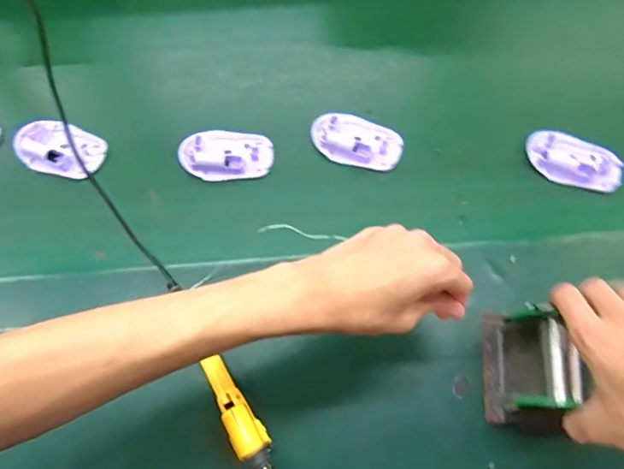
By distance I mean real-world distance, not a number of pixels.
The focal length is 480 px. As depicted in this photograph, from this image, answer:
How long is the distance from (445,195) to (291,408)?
0.264 m

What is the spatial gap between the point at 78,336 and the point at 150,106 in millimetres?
355

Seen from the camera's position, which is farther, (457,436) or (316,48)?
(316,48)

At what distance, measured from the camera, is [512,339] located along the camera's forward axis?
0.437m

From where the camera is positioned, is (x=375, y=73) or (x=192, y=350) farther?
(x=375, y=73)

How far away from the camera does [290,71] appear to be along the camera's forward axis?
1.892ft

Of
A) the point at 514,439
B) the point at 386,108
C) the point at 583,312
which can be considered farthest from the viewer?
the point at 386,108

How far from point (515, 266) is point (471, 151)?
13.6 centimetres

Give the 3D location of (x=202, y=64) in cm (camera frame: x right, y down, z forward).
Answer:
(-13.2, -20.4, 57.8)

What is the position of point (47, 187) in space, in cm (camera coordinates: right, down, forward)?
(-28.5, -5.0, 51.8)

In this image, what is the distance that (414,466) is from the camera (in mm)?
405

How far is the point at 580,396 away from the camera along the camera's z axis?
351 millimetres

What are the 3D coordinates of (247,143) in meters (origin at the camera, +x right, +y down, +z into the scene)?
(-0.071, -0.100, 0.529)

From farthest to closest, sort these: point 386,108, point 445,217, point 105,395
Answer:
1. point 386,108
2. point 445,217
3. point 105,395

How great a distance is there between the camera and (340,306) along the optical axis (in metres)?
0.312

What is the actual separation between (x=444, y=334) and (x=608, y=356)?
0.160 metres

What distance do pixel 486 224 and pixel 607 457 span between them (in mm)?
226

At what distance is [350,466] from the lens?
0.405m

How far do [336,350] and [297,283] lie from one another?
0.155m

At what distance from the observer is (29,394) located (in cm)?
25.5

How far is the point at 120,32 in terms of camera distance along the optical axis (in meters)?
0.595

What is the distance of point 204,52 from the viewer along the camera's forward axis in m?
0.583

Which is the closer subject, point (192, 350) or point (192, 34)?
point (192, 350)
